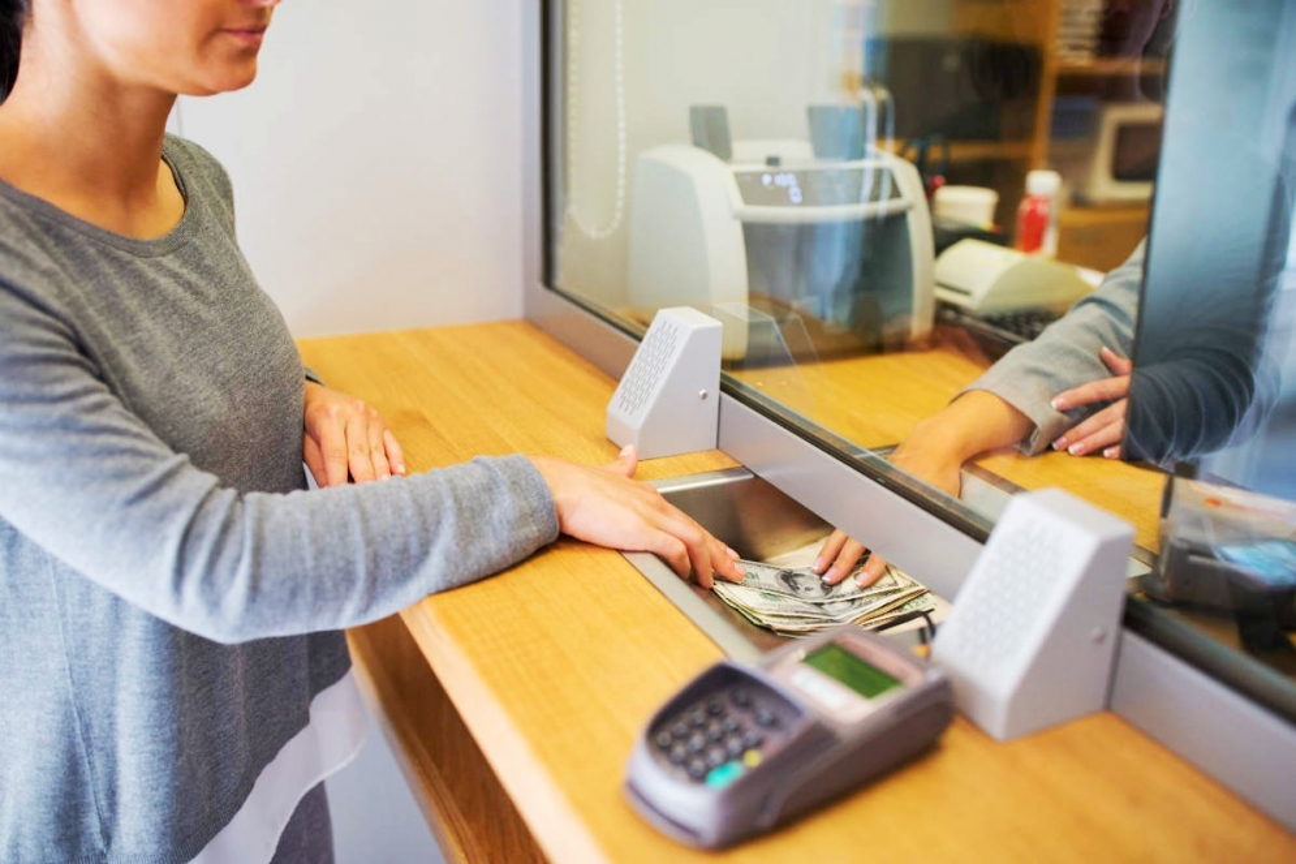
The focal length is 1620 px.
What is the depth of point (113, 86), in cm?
101.6
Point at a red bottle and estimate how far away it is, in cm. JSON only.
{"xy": [1040, 214], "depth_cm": 207.6}
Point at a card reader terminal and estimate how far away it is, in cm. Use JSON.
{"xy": [784, 734], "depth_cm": 85.7}
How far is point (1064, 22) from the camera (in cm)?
279.2
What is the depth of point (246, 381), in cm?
110.2
